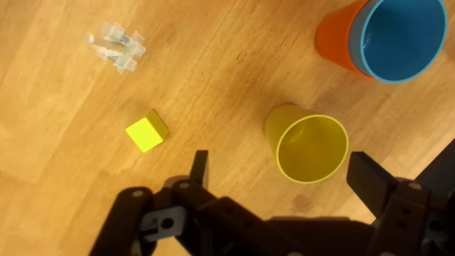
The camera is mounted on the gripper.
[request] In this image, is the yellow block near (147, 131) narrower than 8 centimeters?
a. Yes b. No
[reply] a
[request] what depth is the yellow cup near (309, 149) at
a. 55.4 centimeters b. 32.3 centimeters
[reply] b
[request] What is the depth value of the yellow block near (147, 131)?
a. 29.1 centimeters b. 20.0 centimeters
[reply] a
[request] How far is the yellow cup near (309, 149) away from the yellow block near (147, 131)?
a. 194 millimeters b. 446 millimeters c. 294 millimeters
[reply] a
